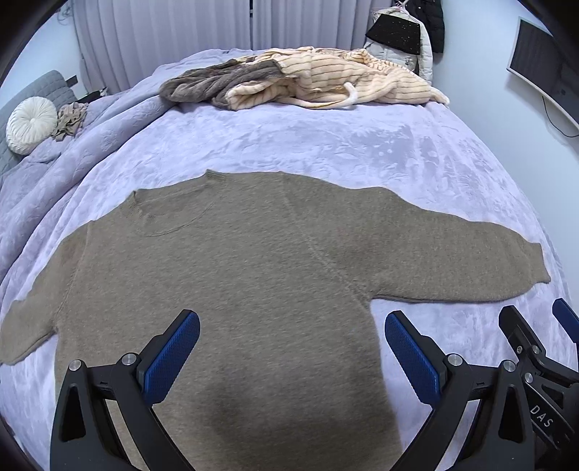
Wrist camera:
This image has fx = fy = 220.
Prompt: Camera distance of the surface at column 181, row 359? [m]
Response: About 0.082 metres

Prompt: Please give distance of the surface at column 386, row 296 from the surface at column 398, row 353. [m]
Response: About 0.130 metres

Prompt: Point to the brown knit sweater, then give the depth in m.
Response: column 235, row 275, 0.224 metres

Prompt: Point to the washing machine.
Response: Washing machine not found

